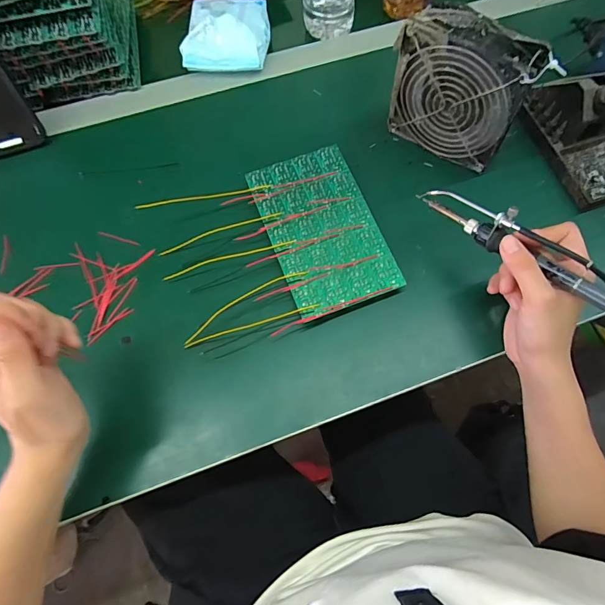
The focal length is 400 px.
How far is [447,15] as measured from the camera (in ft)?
1.111

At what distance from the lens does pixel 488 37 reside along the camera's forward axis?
12.76 inches

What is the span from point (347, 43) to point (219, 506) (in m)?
0.562

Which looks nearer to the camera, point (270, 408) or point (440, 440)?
point (270, 408)

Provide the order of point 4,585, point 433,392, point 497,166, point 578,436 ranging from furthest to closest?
point 433,392 > point 497,166 > point 578,436 > point 4,585

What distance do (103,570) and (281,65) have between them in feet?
3.696

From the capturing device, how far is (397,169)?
437 millimetres

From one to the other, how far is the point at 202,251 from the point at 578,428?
1.223 ft

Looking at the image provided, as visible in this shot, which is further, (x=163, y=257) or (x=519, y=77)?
(x=163, y=257)

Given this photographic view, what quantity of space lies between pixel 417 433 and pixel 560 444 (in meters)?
0.253

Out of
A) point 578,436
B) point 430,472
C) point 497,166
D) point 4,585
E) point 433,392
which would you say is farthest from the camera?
point 433,392

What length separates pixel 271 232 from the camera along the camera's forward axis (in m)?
0.392

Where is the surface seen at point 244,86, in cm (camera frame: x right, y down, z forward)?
(-6.4, -24.9, 47.3)

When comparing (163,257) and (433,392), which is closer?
(163,257)

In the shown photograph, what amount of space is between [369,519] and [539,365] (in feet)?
0.932

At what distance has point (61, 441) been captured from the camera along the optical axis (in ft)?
0.901

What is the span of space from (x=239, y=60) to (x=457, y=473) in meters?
0.580

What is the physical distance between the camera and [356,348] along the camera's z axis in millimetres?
355

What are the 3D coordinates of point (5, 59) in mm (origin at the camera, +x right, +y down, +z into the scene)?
(-298, -246, 438)

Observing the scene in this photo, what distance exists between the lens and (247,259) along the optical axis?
38.9 centimetres

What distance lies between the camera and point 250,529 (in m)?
0.409

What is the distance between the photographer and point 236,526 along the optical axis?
0.408 metres

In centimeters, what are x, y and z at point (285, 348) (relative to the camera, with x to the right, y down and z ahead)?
(-1.4, 4.2, 36.0)
